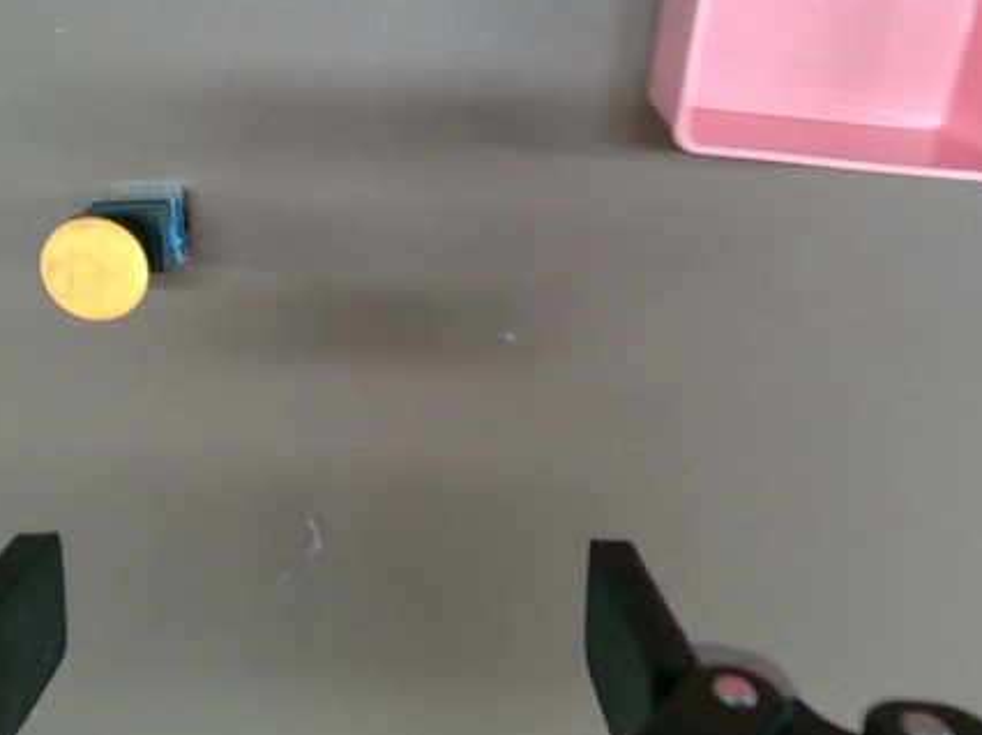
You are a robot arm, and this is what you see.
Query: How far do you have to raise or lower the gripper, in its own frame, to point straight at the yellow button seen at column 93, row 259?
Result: It's 1.3in up in the gripper's frame.
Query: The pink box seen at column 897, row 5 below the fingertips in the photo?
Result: No.
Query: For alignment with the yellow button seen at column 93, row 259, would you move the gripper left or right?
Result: Confirmed: left.
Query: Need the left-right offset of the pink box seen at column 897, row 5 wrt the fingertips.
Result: 8.8in to the right.
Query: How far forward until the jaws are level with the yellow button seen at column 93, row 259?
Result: 6.3in or so.
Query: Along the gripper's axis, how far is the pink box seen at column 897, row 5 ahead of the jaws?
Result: 8.6in from the fingertips.
